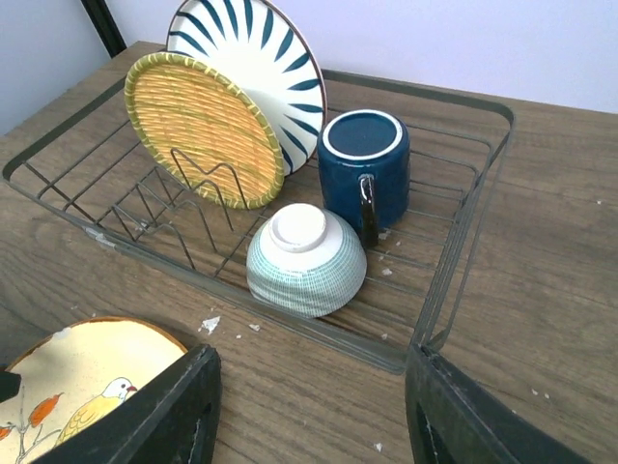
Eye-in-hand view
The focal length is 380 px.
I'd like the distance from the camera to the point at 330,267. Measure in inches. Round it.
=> 12
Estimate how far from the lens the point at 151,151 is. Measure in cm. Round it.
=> 42
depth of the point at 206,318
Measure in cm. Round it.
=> 36
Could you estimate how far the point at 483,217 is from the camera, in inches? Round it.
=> 16
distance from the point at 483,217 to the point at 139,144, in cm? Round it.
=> 46
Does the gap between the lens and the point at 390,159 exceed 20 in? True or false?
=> false
